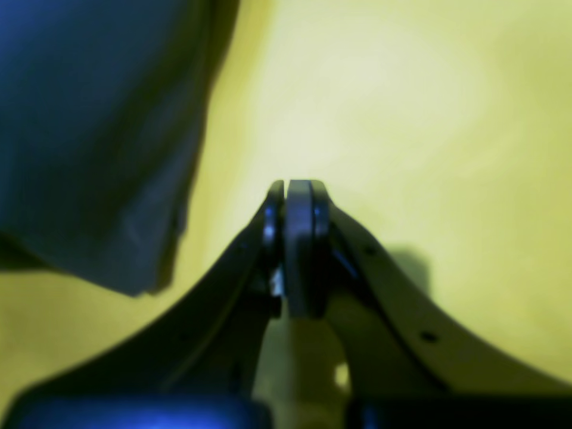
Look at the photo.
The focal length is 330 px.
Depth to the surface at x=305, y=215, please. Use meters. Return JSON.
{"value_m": 0.093}
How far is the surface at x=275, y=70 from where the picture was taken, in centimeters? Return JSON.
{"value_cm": 14.8}
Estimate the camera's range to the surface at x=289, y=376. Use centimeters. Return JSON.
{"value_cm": 13.8}
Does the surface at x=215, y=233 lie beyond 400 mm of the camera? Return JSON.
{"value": false}
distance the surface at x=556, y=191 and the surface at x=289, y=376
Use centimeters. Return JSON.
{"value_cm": 13.6}
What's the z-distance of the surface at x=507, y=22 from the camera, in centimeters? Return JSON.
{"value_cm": 13.8}
